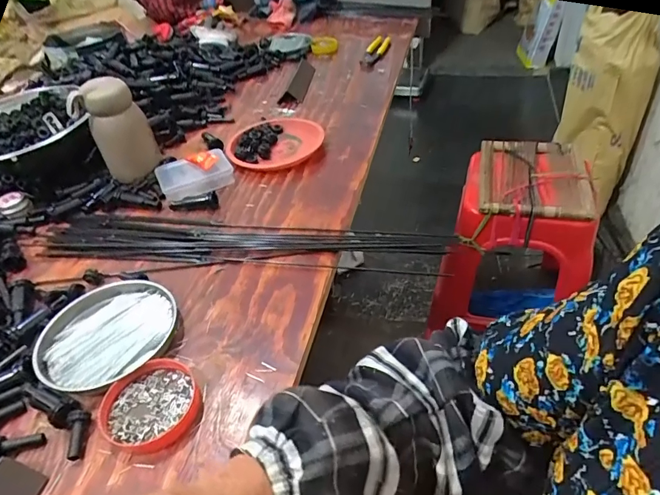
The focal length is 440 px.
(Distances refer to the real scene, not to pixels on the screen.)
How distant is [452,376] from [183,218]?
1.471 ft

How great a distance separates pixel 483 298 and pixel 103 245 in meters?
1.134

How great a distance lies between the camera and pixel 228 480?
0.216m

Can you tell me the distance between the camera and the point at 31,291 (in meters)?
0.525

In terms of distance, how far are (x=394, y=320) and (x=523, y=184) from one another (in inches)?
25.01

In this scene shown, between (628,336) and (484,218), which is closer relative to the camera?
(628,336)

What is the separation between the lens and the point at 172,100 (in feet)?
2.777

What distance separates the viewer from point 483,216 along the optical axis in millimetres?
988

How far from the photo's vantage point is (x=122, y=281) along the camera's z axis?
0.508 m

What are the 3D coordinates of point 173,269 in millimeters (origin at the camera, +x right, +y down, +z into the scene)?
(-188, 26, 539)

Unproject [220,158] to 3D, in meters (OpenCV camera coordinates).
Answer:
(-0.166, -0.135, 0.678)

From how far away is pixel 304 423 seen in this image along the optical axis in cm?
24.1

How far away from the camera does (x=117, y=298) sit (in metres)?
0.508

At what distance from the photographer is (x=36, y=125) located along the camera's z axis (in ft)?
2.387

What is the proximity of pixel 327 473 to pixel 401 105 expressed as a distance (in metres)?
2.276

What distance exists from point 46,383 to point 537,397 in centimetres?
41.8

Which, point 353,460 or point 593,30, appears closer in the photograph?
point 353,460

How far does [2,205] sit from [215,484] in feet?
1.994

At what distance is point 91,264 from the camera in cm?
55.9

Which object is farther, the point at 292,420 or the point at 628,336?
the point at 292,420

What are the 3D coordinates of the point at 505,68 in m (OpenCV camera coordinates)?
(0.899, -0.919, 2.244)

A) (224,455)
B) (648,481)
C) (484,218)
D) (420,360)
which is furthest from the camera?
(484,218)

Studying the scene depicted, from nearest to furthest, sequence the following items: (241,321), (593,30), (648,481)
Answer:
1. (648,481)
2. (241,321)
3. (593,30)
